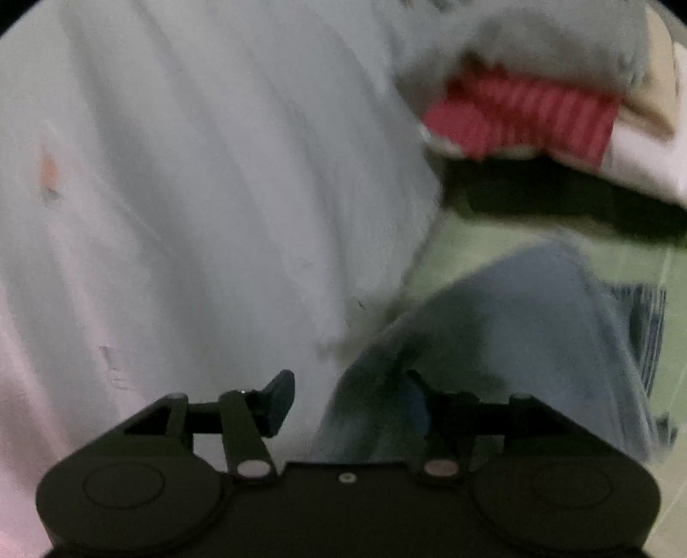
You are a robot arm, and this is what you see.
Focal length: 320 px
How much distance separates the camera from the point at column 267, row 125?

0.247 meters

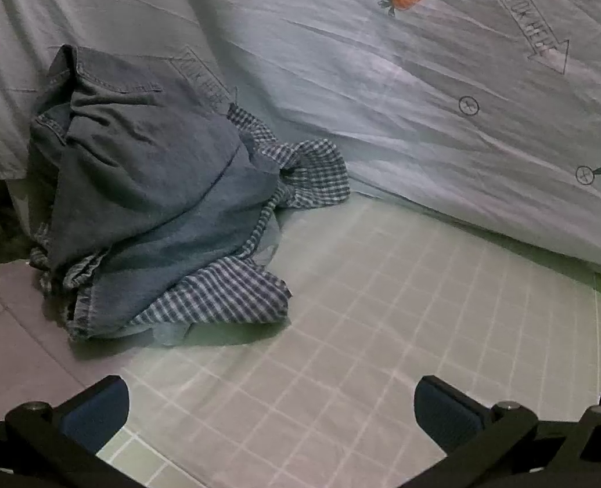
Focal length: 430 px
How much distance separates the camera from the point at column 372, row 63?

0.566 meters

